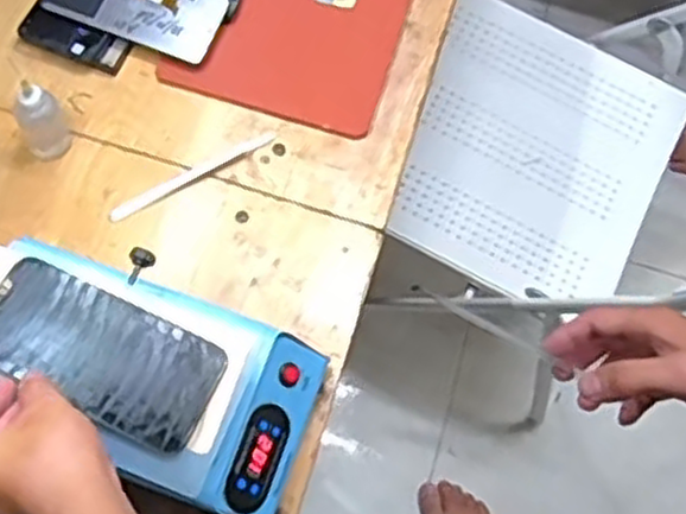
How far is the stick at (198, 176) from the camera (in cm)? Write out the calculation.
Opposite edges: (108, 219), (274, 135)
Real size ≈ 16.5 cm
Size in the image = sqrt((274 - 108)^2 + (219 - 135)^2) = 186 px
Focal length ≈ 880 px
Depth = focal length * real size / size in the image = 880 * 16.5 / 186 = 78.1 cm
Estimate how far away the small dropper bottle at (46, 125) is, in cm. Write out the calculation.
Opposite edges: (26, 80), (56, 158)
Real size ≈ 6.9 cm
Size in the image = sqrt((56 - 26)^2 + (158 - 80)^2) = 84 px
Depth = focal length * real size / size in the image = 880 * 6.9 / 84 = 72.3 cm
